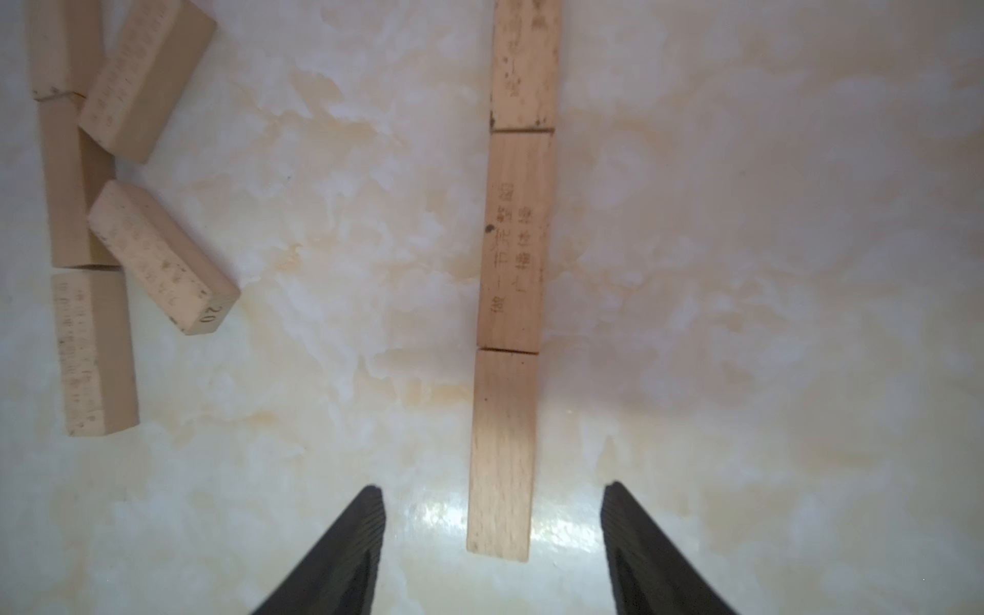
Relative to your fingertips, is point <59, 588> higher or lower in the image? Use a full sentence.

Point <59, 588> is lower in the image.

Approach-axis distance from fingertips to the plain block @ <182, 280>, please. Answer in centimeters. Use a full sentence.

In the gripper's forward direction, the gap from the tips to the plain block @ <182, 280> measures 8.0 cm.

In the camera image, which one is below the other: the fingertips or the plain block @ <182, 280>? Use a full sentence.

The fingertips appear below the plain block @ <182, 280> in the camera image.

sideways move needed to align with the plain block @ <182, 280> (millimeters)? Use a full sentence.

I need to move sideways to line up with the plain block @ <182, 280>, and the move is 139 mm to the left.

